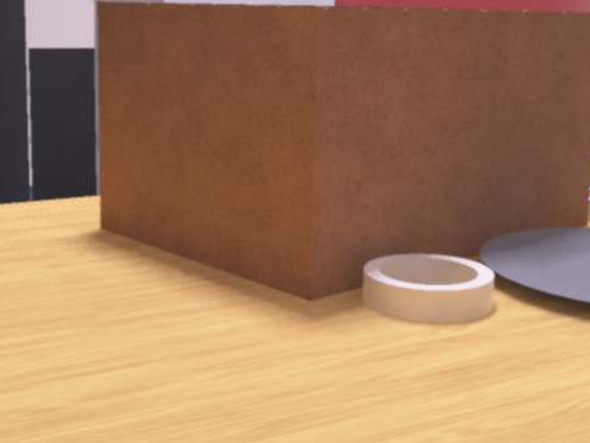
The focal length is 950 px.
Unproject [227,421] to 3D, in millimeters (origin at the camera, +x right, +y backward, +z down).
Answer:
(-36, -523, 108)

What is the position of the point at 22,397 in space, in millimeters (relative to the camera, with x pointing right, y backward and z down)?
(-154, -550, 99)

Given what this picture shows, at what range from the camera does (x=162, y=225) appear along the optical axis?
0.862 meters

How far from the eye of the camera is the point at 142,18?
0.841 meters

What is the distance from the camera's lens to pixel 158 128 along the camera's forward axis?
0.846 metres

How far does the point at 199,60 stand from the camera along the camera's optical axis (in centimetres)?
78.9

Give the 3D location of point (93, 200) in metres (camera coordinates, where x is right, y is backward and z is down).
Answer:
(-0.224, -1.067, -0.023)

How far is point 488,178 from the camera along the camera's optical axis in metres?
0.859

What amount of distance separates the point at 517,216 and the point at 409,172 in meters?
0.170

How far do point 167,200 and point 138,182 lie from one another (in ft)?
0.151

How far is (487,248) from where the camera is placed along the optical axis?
0.837 meters

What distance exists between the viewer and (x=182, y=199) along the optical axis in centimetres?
83.3

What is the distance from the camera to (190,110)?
31.79 inches

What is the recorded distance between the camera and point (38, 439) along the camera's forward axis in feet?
1.638
